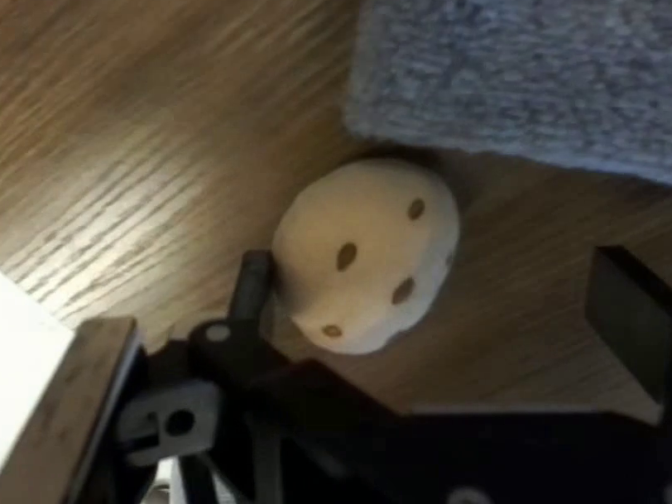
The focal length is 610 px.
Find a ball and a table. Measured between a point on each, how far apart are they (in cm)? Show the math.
Ball: at (373, 255), depth ~ 14.3 cm
Table: at (134, 66), depth ~ 15.5 cm
Offset in the image plane ~ 7.7 cm
Depth offset = 15.5 - 14.3 = 1.2 cm
Straight-line distance = sqrt(offset in the image plane**2 + depth offset**2) = sqrt(7.7**2 + 1.2**2) = 7.8 cm
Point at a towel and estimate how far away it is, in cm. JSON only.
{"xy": [597, 49], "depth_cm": 12.4}
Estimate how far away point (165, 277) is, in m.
0.186
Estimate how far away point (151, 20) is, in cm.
15.0
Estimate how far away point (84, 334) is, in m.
0.112
